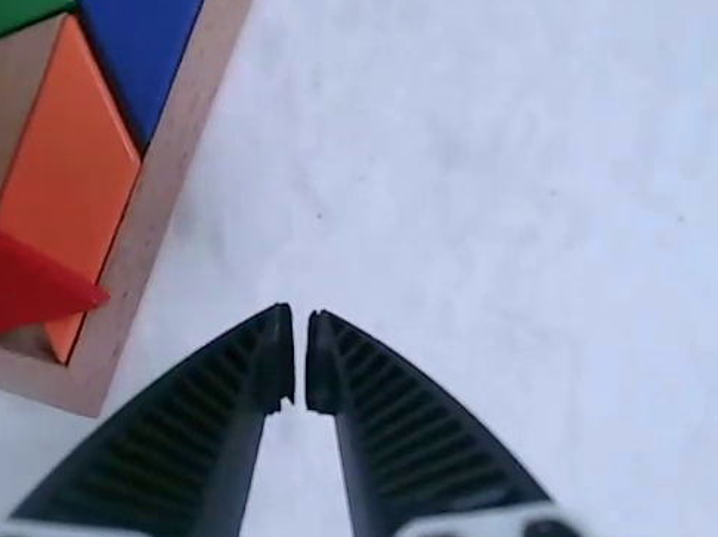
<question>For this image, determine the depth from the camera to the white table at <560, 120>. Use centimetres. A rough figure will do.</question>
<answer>The estimated depth of the white table at <560, 120> from the camera is 16 centimetres.</answer>
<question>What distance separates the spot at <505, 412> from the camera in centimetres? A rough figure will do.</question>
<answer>The depth of the spot at <505, 412> is 17 centimetres.</answer>
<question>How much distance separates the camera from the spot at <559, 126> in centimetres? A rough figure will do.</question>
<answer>The scene depth at the spot at <559, 126> is 16 centimetres.</answer>
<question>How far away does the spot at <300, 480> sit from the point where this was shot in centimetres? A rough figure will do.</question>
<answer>The z-distance from the camera to the spot at <300, 480> is 16 centimetres.</answer>
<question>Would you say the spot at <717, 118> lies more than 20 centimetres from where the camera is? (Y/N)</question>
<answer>N.</answer>
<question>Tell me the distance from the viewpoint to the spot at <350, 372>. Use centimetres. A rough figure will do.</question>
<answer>The spot at <350, 372> sits 11 centimetres from the camera.</answer>
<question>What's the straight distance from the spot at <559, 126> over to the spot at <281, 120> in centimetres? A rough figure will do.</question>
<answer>Straight-line distance, the spot at <559, 126> to the spot at <281, 120>: 7 centimetres.</answer>
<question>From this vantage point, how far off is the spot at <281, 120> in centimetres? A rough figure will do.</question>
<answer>Judging by eye, the spot at <281, 120> is 15 centimetres from the camera.</answer>
